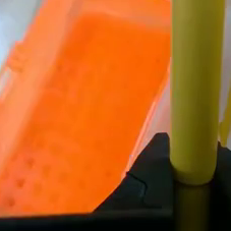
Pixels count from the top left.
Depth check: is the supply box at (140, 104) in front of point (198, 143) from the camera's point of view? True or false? false
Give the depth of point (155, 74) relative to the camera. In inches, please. ~10.7 in
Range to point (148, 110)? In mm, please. ~266 mm
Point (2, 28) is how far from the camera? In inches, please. ~14.0 in
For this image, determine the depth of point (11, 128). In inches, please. ~11.8 in
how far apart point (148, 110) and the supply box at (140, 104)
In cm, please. ~0.8 cm
